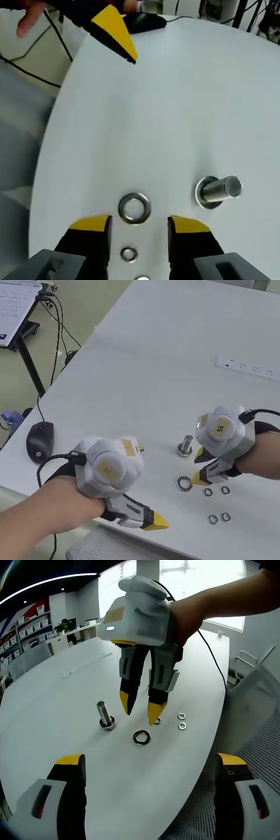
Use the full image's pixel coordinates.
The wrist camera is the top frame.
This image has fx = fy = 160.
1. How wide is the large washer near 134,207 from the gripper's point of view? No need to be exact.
34 mm.
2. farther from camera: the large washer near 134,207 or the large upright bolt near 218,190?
The large washer.
